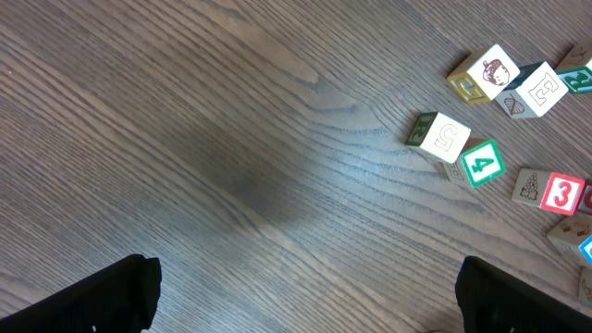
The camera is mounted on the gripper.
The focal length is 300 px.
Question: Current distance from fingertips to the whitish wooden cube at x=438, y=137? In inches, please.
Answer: Roughly 7.0 inches

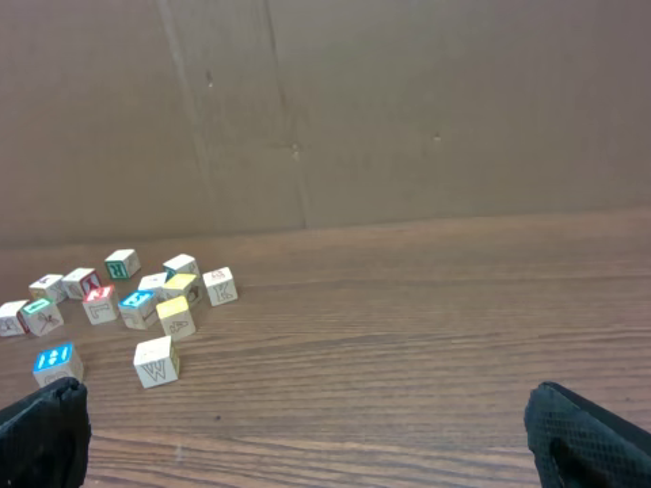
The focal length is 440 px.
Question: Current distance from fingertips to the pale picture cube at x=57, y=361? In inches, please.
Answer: Roughly 15.3 inches

